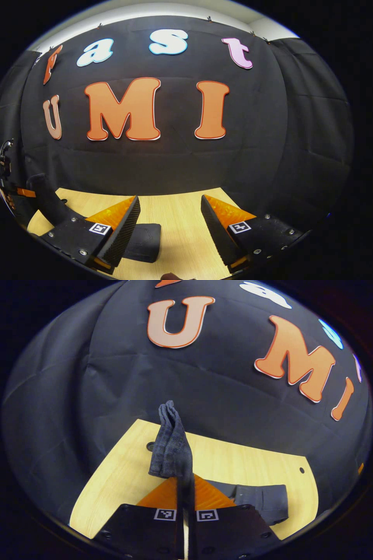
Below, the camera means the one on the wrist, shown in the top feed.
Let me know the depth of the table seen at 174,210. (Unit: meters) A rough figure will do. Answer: Around 0.53 meters.
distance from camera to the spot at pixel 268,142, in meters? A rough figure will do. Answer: Its depth is about 0.65 meters.
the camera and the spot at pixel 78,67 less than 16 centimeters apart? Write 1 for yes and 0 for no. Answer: 0
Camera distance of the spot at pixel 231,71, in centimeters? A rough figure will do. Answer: That's 50 centimeters.
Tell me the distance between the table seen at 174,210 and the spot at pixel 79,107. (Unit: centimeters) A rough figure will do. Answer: Around 73 centimeters.
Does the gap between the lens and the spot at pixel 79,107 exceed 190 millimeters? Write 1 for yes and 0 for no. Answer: 1
